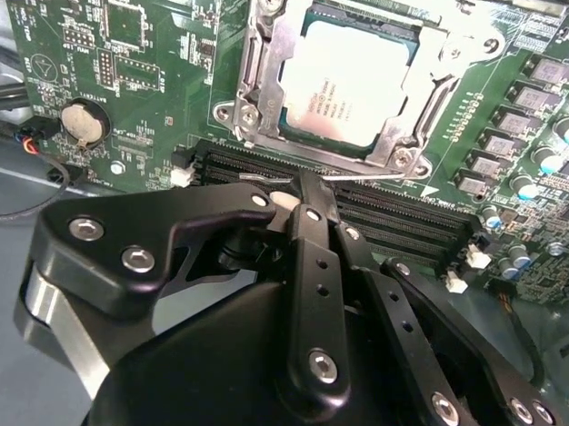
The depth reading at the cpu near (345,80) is 14.0 centimeters.
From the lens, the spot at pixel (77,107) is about 16.7 centimeters away.
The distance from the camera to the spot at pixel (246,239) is 10.7 centimeters.
